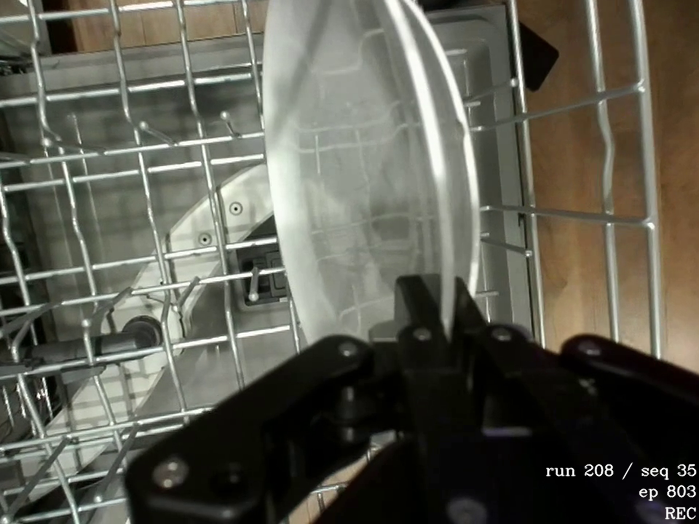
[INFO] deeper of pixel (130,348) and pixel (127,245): Pixel (127,245)
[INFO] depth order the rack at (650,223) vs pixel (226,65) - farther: Pixel (226,65)
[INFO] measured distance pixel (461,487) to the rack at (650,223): 0.207 m
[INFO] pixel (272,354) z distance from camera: 0.403 m
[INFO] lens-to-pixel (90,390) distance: 0.384 m
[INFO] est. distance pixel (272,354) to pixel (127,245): 0.428 m
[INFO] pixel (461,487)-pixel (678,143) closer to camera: Pixel (461,487)
